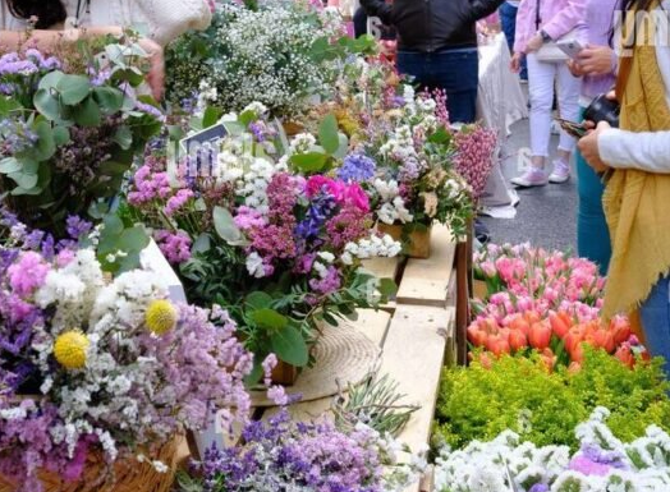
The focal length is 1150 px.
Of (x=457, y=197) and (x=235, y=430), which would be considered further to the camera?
(x=457, y=197)

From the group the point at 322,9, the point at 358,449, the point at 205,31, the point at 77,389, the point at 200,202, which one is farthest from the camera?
the point at 322,9

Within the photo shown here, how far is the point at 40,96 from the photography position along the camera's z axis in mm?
1810

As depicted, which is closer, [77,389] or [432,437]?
[77,389]

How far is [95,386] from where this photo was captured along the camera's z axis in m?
1.36

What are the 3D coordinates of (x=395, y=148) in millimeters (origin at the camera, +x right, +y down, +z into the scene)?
(184, -298, 3541)

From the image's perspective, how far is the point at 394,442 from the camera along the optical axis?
82.6 inches

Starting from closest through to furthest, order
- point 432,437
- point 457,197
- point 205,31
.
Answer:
point 432,437, point 457,197, point 205,31

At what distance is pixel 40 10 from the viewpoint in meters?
3.82

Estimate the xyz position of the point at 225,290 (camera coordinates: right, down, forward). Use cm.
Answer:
(-22, 9, 227)

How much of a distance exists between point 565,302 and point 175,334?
9.03 feet

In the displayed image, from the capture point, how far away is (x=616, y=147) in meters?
2.69

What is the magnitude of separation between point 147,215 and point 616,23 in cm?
122

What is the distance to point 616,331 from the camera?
3682 mm

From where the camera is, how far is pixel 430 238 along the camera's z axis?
3.81m

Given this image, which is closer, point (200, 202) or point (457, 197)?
point (200, 202)

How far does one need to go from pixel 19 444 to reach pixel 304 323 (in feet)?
3.40

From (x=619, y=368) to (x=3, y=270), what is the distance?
7.06ft

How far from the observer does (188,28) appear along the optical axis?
392 cm

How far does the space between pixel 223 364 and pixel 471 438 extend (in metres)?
1.41

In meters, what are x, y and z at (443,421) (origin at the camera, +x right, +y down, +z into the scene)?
(0.28, 0.45, 3.02)

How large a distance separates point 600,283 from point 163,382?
10.3ft

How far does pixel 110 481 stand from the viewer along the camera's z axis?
1454 millimetres
